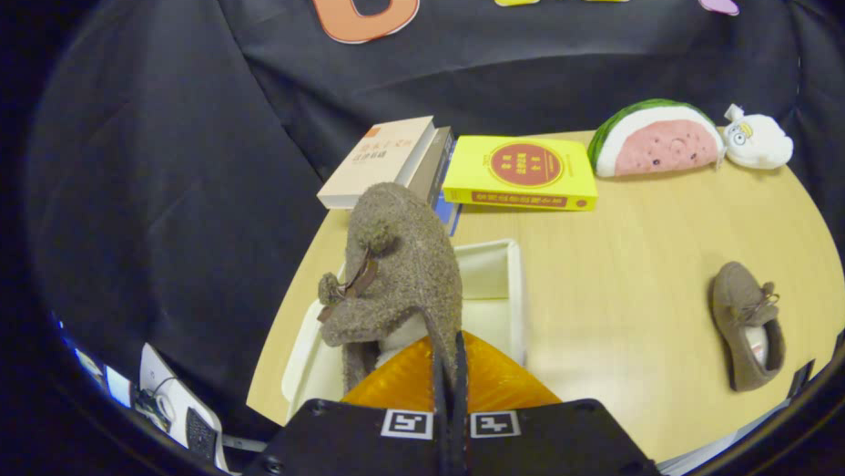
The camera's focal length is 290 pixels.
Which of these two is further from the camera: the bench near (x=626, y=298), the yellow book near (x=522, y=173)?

The yellow book

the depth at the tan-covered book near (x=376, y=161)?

~0.545 metres

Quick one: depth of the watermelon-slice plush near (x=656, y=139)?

~0.443 metres

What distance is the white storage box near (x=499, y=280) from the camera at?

~0.310 metres

